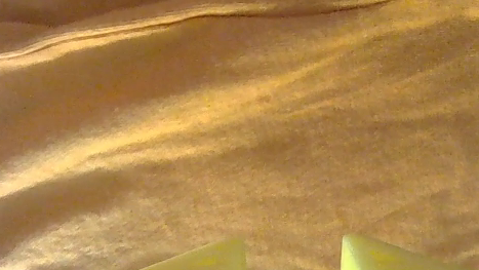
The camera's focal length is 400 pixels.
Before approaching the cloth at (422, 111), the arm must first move four centimetres to the right and two centimetres up.
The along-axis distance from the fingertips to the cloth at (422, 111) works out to three centimetres.
